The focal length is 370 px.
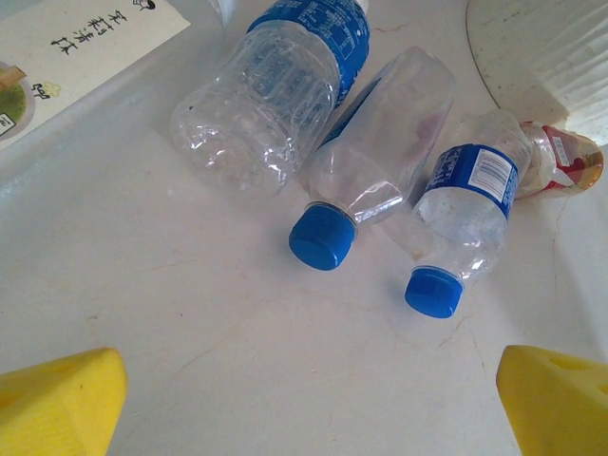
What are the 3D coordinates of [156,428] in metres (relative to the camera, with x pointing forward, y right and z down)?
(0.158, -0.063, 0.086)

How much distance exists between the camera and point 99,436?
0.083 m

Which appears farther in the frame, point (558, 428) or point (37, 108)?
point (37, 108)

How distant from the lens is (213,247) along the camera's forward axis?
19.2cm

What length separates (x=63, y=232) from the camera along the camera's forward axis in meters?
0.162

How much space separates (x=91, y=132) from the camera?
0.584 feet

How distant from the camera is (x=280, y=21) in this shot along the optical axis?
0.603 feet

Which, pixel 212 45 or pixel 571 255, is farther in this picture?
pixel 571 255

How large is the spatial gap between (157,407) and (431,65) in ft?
0.811

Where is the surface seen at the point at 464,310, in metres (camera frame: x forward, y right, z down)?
(0.270, 0.116, 0.060)

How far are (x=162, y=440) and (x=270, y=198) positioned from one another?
0.129m

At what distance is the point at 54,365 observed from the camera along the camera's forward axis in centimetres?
8.2

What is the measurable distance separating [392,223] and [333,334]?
0.090m

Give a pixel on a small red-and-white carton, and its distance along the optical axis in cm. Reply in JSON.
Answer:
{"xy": [565, 161], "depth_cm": 28.8}

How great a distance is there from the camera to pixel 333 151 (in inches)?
7.65

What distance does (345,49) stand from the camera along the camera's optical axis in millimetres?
193

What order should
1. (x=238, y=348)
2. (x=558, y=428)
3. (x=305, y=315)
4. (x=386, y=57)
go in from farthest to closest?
(x=386, y=57) > (x=305, y=315) > (x=238, y=348) > (x=558, y=428)

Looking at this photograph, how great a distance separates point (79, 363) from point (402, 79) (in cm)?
21.7
